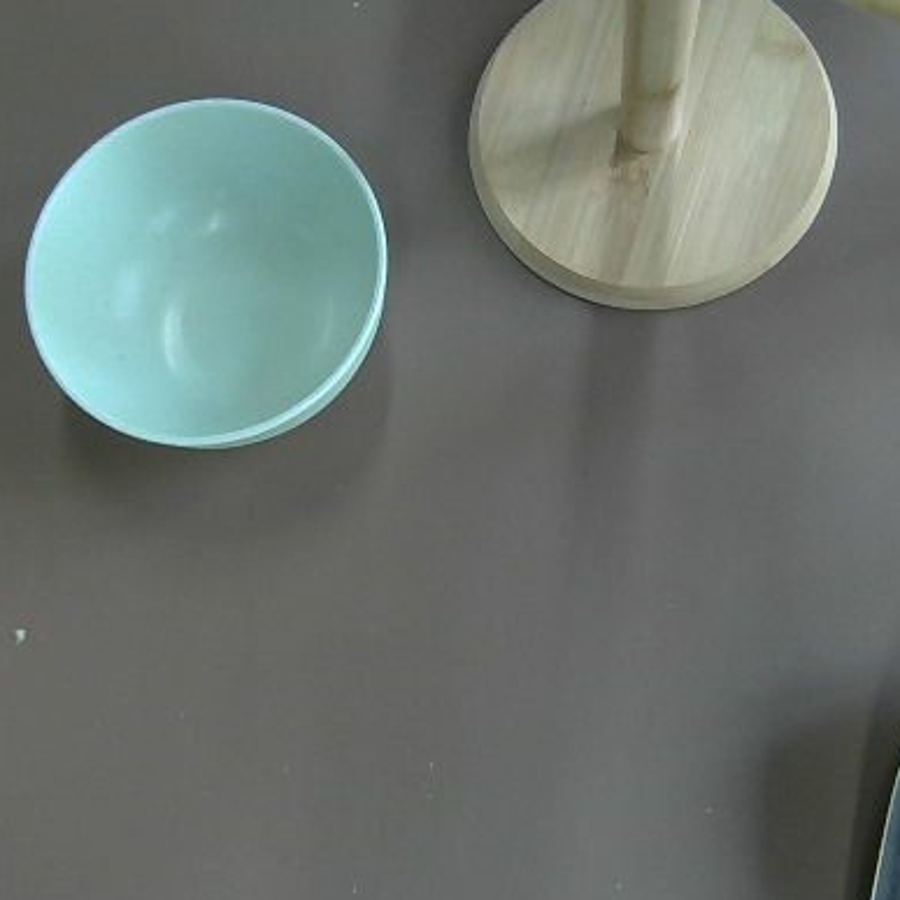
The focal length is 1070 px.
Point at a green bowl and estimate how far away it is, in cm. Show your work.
Pixel: (208, 250)
Opposite edges: (26, 273), (384, 273)
Size in pixels = 384 - 26 = 358 px
Actual size: about 13.3 cm
Distance = focal length * actual size / size in pixels = 1070 * 13.3 / 358 = 39.8 cm
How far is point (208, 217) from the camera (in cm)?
43.4
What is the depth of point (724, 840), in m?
0.40
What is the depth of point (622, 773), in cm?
40.5
